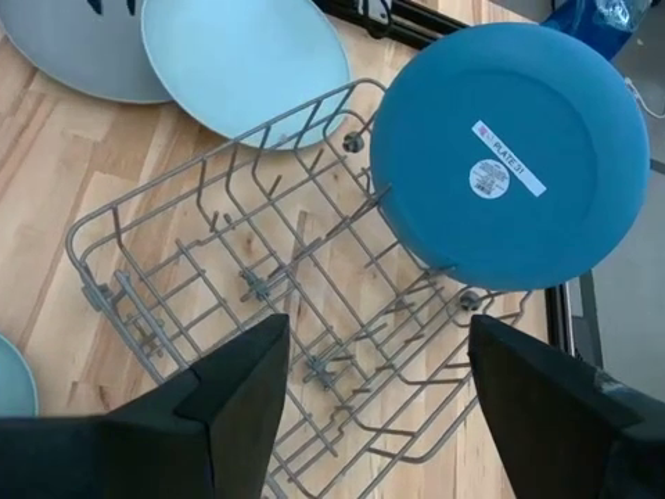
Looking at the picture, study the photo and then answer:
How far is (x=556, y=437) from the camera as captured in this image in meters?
0.070

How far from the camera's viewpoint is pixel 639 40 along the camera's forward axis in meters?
2.472

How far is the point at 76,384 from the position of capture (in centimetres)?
39.6

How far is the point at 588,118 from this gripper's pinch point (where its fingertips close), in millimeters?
301

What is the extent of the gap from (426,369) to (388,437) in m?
0.088

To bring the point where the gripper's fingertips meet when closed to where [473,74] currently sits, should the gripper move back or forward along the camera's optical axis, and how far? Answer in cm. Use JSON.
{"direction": "forward", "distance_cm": 23.4}

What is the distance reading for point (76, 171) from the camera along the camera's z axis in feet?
1.513

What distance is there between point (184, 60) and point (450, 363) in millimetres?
471

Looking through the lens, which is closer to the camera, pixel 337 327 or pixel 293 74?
pixel 337 327

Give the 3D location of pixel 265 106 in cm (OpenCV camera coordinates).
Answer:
(-8.1, -17.3, 54.0)

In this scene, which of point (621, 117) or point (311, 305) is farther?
point (311, 305)

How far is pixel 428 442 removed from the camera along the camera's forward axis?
483 millimetres

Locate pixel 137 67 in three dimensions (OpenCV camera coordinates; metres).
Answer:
(-0.227, -0.213, 0.522)

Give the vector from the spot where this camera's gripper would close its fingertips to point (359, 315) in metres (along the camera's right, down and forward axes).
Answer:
(0.018, 0.056, 0.398)

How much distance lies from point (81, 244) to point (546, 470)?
0.463m

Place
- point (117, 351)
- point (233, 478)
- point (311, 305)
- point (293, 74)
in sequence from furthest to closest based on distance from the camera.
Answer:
point (293, 74) > point (311, 305) > point (117, 351) > point (233, 478)

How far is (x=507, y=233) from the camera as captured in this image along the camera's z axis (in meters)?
0.362

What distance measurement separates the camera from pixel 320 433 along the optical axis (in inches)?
17.34

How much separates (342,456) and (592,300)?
1.620 meters

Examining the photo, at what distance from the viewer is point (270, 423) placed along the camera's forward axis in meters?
0.086

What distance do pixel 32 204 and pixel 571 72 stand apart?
0.489 meters

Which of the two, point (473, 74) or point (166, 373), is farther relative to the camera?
point (166, 373)

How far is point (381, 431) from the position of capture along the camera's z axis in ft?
1.467

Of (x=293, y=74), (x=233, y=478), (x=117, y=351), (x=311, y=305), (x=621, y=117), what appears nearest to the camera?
(x=233, y=478)

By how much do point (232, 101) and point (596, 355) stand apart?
1.660 m

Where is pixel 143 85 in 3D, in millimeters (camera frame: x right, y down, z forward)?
(-217, -188, 512)

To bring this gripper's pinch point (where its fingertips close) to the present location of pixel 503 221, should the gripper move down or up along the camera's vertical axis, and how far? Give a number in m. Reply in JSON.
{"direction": "up", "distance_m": 0.042}
